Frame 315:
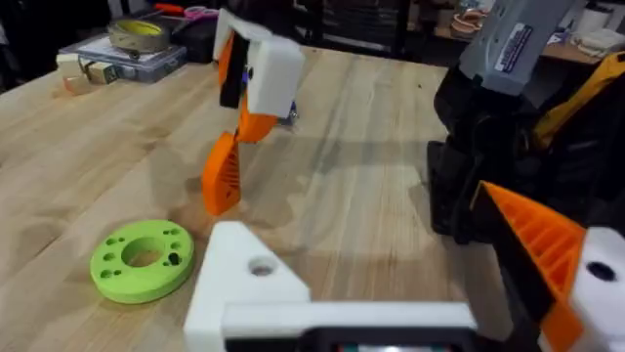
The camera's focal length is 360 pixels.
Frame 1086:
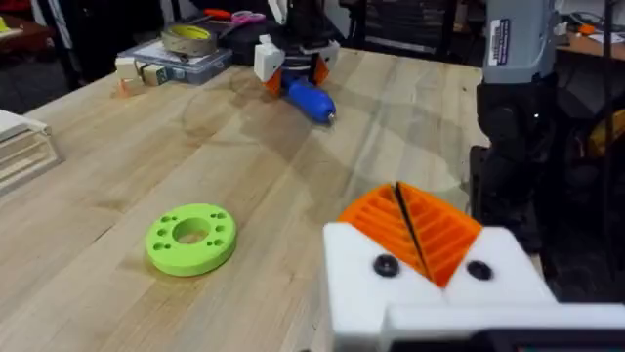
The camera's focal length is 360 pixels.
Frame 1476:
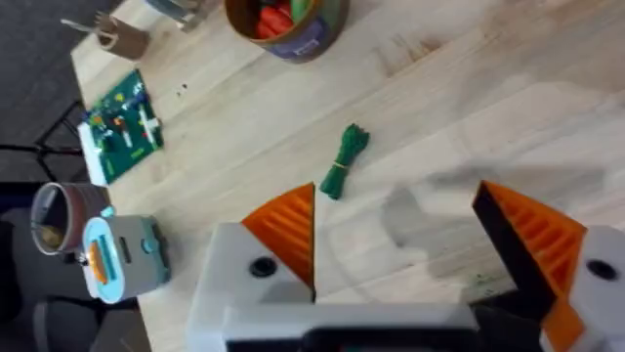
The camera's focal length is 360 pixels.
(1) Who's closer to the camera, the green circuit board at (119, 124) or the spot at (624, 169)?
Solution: spot at (624, 169)
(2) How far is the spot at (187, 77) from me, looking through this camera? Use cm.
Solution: 60.8
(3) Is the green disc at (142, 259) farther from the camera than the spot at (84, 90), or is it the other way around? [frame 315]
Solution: spot at (84, 90)
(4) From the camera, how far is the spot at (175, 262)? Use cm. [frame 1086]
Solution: 33.1
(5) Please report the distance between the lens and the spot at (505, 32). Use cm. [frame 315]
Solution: 32.4
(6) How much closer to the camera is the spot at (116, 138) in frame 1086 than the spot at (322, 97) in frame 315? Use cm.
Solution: 14.5
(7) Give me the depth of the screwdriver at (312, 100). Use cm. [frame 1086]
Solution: 58.2
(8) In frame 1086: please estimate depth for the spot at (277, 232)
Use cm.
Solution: 39.4
